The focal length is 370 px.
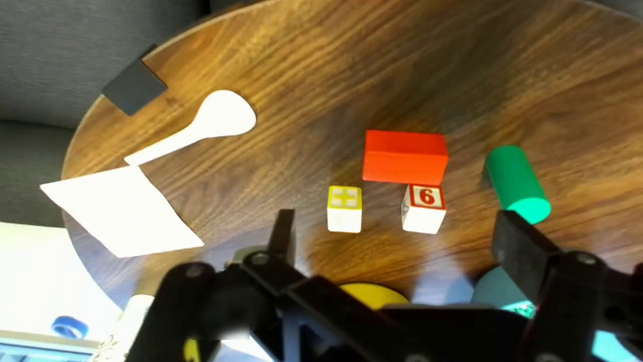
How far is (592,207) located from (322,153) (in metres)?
0.24

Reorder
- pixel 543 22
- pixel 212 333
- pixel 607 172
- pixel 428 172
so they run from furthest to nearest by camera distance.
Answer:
pixel 607 172
pixel 428 172
pixel 543 22
pixel 212 333

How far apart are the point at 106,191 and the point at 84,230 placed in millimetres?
90

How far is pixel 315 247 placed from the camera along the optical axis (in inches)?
15.91

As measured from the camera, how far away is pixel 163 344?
0.08m

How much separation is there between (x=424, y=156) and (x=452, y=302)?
266mm

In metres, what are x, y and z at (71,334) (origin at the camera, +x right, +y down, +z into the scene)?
(-0.876, 0.524, 1.277)

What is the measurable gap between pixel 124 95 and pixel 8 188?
3.977 feet

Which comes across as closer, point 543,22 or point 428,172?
point 543,22

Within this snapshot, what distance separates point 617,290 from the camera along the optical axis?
110mm

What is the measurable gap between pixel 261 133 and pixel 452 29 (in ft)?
0.53

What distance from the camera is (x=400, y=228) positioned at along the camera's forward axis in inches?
14.45

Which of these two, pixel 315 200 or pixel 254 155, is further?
pixel 315 200

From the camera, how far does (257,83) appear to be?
271 millimetres

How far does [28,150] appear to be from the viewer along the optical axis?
117.2cm

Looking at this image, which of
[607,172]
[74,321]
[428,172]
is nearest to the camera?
[428,172]

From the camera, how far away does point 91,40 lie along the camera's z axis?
96.7cm

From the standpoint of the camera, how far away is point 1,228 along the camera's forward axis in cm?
133.2

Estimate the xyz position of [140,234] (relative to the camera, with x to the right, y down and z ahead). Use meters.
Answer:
(-0.208, 0.059, 0.418)

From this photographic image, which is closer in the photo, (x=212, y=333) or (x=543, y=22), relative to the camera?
(x=212, y=333)

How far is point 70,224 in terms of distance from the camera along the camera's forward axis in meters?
0.42

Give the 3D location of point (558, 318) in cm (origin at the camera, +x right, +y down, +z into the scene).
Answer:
(5.3, 3.0, 8.3)

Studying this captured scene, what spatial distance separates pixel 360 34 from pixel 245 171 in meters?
0.16
